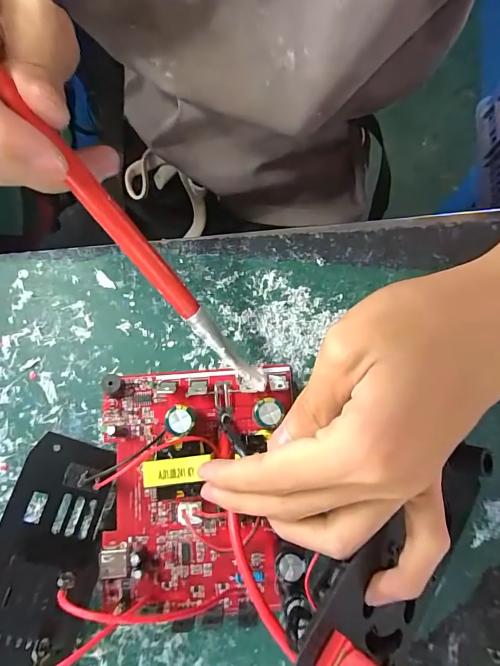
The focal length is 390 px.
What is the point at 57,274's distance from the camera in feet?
0.816

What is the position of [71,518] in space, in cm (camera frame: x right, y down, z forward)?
(-9.6, 10.0, 20.9)

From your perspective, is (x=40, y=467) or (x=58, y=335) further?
(x=58, y=335)

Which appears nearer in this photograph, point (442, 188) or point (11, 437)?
point (11, 437)

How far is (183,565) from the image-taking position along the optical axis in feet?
0.678

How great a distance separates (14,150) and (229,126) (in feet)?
0.776

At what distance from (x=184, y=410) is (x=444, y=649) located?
185 mm

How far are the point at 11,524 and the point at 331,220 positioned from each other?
373mm

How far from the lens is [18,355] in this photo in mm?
238

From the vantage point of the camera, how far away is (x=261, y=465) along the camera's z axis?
150 millimetres

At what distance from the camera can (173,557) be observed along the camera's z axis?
207mm

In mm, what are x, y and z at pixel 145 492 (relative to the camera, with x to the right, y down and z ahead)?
(-58, 89, 214)

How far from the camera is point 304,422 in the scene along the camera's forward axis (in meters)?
0.159

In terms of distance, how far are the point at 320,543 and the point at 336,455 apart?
0.051m

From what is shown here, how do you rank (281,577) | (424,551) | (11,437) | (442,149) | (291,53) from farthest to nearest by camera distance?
(442,149)
(291,53)
(11,437)
(281,577)
(424,551)

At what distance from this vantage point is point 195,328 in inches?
7.29

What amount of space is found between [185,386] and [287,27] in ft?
0.768

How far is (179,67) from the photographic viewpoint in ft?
1.022

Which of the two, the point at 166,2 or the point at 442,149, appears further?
the point at 442,149

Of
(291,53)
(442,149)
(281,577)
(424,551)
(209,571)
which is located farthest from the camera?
(442,149)

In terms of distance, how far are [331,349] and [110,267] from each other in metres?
0.166

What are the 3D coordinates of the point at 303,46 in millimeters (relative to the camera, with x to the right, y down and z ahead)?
(34, -180, 243)

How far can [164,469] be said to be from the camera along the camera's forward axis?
189 millimetres
